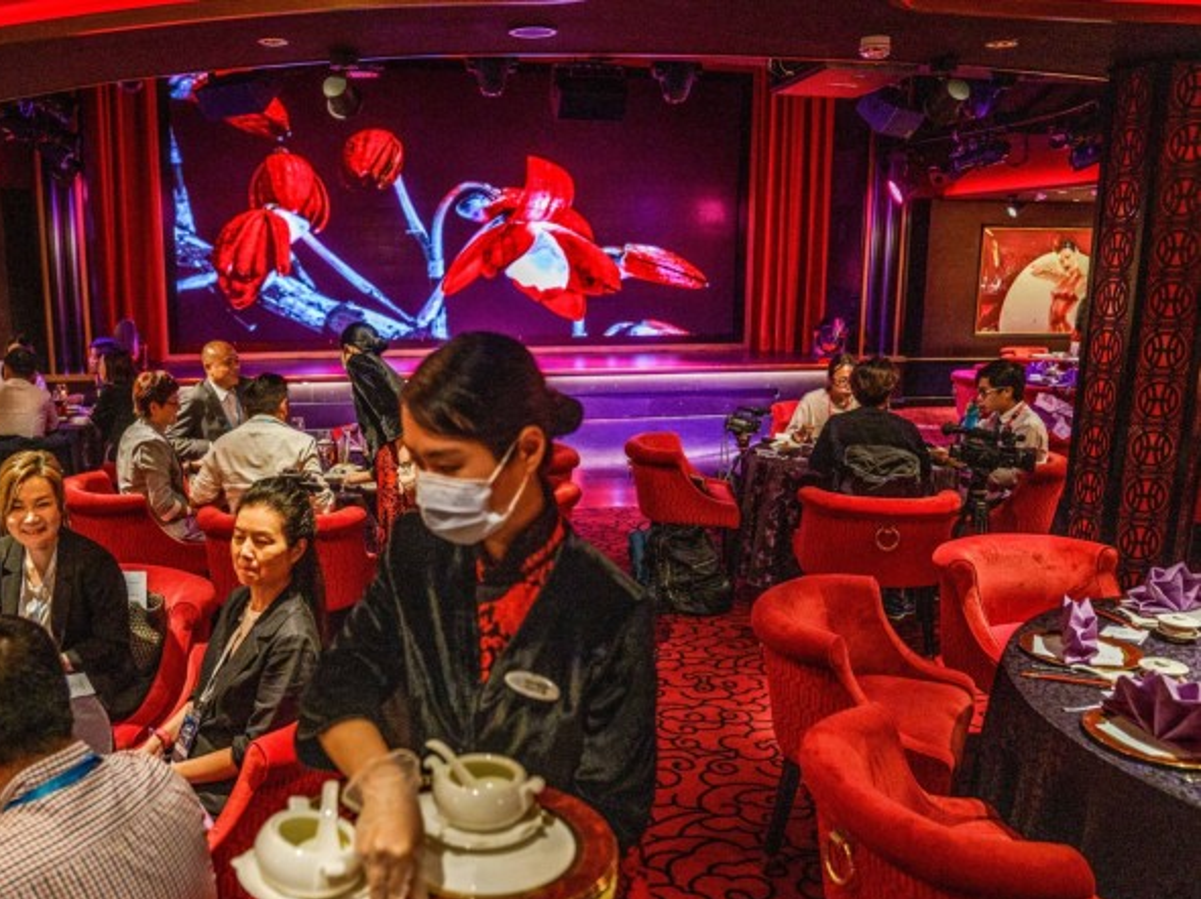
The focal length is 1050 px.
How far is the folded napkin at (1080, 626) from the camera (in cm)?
258.6
